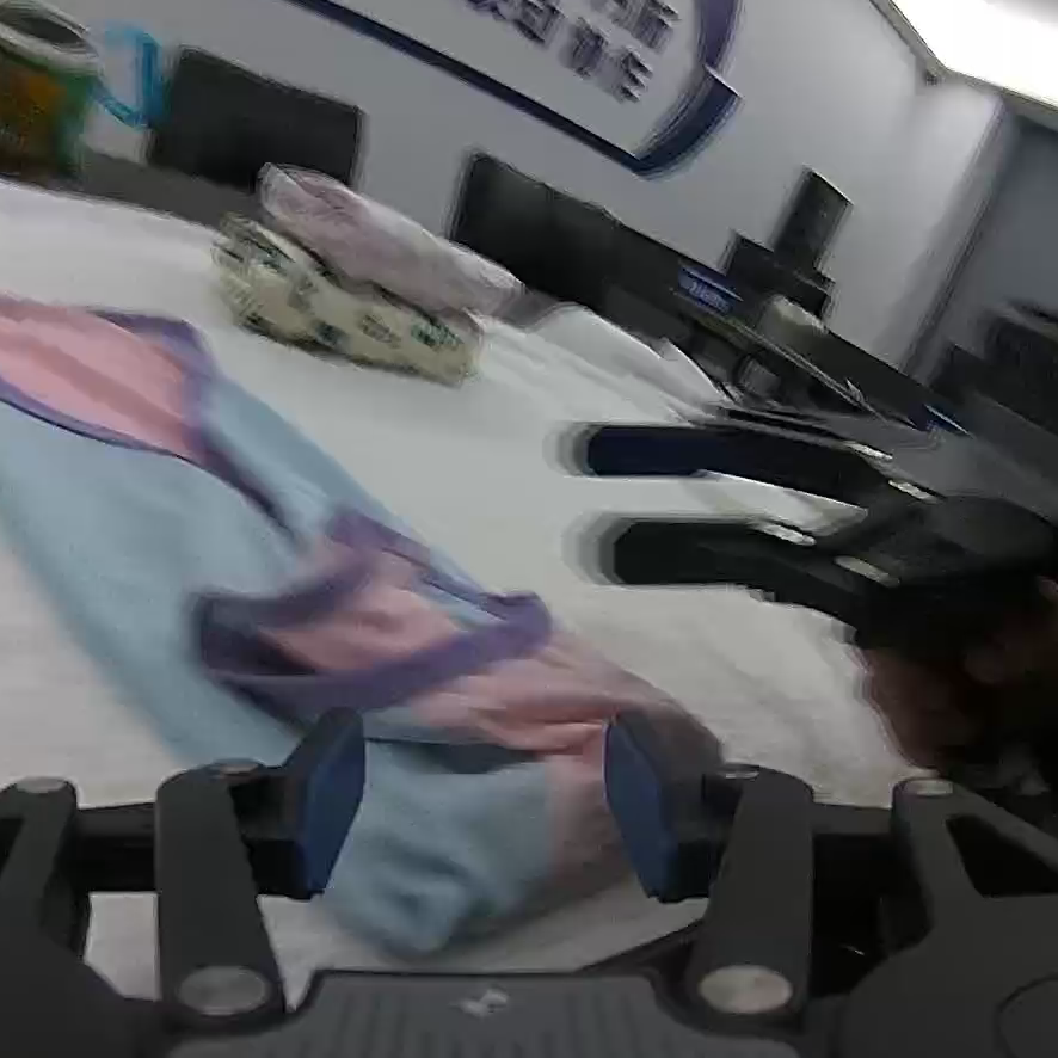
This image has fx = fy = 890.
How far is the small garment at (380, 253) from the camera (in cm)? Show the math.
Actual size ≈ 5.0 cm
Edges: (366, 282), (400, 214)
Apparent size = √((400 − 366)² + (282 − 214)²) = 76 px
Depth = focal length × actual size / apparent size = 890 × 5.0 / 76 = 58.6 cm
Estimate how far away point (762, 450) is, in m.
0.300
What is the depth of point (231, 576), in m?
0.275
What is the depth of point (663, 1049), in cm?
5.1
